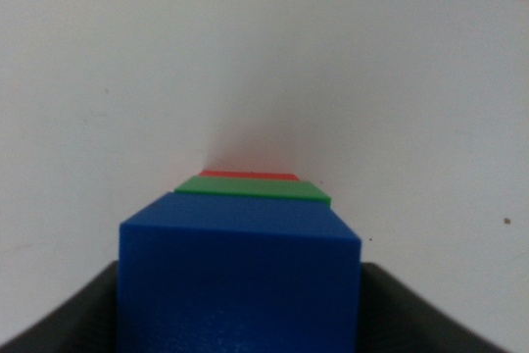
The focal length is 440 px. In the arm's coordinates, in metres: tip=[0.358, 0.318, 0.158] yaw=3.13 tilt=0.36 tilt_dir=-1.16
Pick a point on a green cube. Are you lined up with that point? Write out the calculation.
Green cube: pixel (253, 189)
Going straight down, the gripper lands at: (241, 293)
Gap right in the image: about 0.000 m
Gap up in the image: about 0.025 m
Image right, in the arm's axes = (cos(yaw), sin(yaw)) = (cos(3.13), sin(3.13)) = (-1.000, 0.012)
Image up, in the arm's axes = (-sin(yaw), cos(yaw)) = (-0.012, -1.000)
Move = gap right * image right + gap up * image up = 0.000 * (-1.000, 0.012) + 0.025 * (-0.012, -1.000) = (0.000, -0.025) m
Goal = tip + move = (0.358, 0.318) + (0.000, -0.025) = (0.358, 0.293) m
Length of the move = sqrt(0.000^2 + (-0.025)^2) = 0.025 m
Lined up (within 0.02 m)? 0.025 >= 0.02, so no
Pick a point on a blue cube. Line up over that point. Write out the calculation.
Blue cube: pixel (241, 285)
Going straight down, the gripper lands at: (241, 293)
Gap right in the image: about 0.003 m
Gap up in the image: about 0.009 m
Image right, in the arm's axes = (cos(yaw), sin(yaw)) = (cos(3.13), sin(3.13)) = (-1.000, 0.012)
Image up, in the arm's axes = (-sin(yaw), cos(yaw)) = (-0.012, -1.000)
Move = gap right * image right + gap up * image up = 0.003 * (-1.000, 0.012) + 0.009 * (-0.012, -1.000) = (-0.003, -0.009) m
Goal = tip + move = (0.358, 0.318) + (-0.003, -0.009) = (0.355, 0.309) m
Length of the move = sqrt((-0.003)^2 + (-0.009)^2) = 0.009 m
Already lined up (within 0.02 m)? 0.009 < 0.02, so yes
